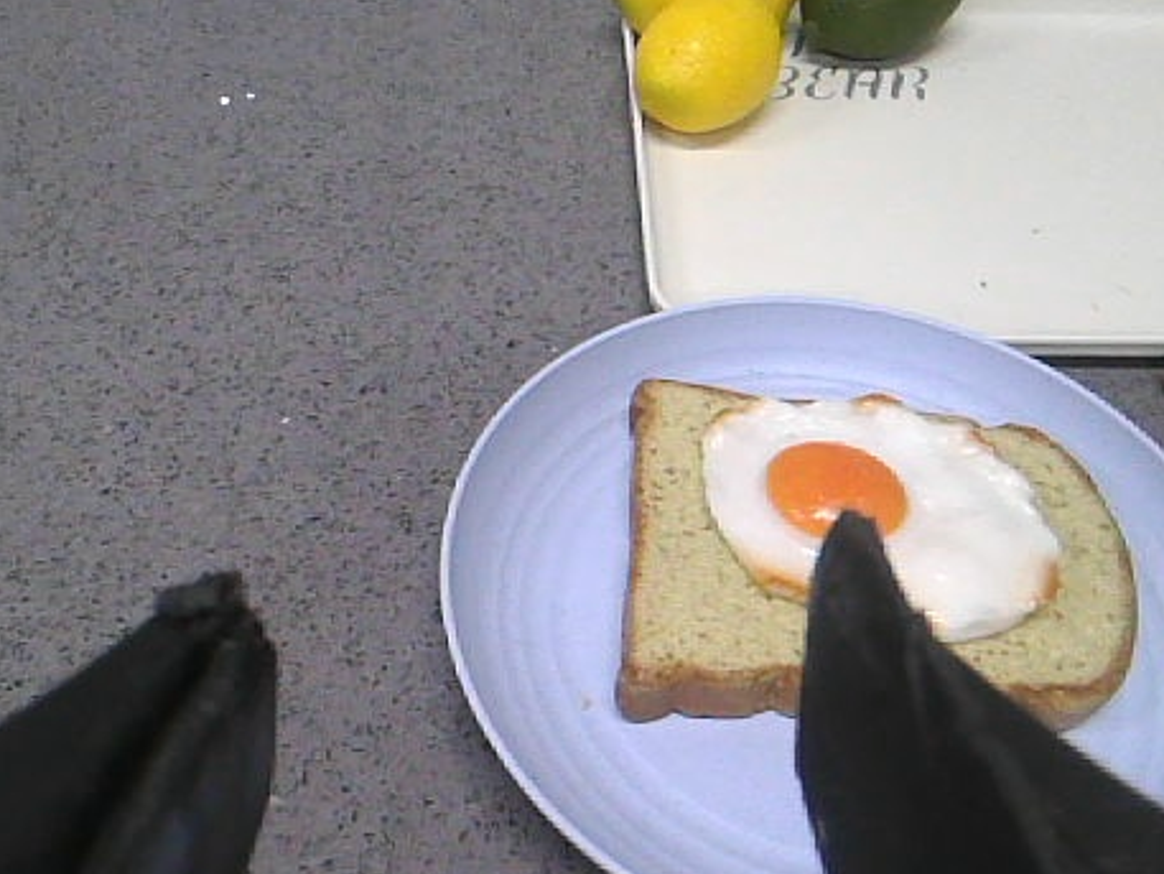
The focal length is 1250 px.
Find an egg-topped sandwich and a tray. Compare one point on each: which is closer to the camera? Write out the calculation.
Egg-topped sandwich: pixel (1004, 546), depth ≈ 34.8 cm
Tray: pixel (1096, 171), depth ≈ 53.7 cm
Compare the depths: 34.8 < 53.7
Closer: egg-topped sandwich
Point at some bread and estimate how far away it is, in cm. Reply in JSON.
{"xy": [709, 643], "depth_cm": 33.6}
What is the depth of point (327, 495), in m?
0.402
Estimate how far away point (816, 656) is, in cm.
12.1
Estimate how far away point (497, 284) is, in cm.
48.0
